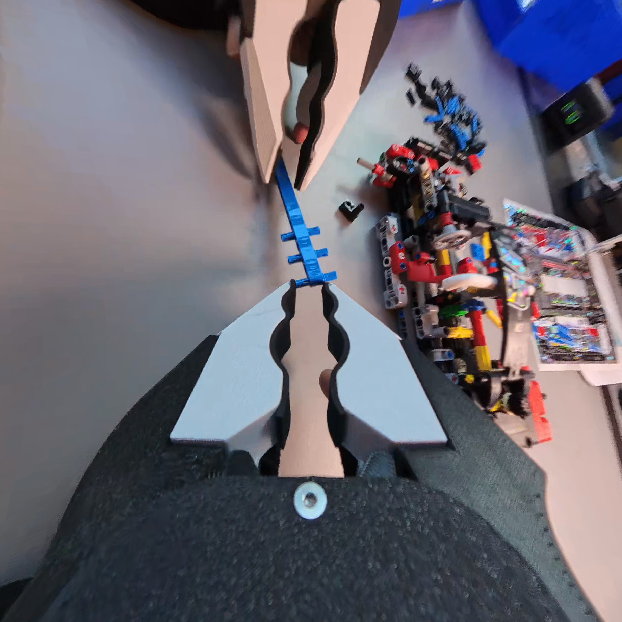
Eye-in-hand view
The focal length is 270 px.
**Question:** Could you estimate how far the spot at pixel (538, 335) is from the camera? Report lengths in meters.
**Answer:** 0.295 meters

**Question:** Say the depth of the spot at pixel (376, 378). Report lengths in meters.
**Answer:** 0.080 meters

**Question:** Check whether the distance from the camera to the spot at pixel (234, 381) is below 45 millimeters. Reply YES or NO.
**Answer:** NO

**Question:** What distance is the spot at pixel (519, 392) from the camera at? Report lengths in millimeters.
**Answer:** 160 millimeters

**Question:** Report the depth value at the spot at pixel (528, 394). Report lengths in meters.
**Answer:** 0.179 meters

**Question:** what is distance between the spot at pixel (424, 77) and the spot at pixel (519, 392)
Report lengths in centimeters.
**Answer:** 35.4 centimeters

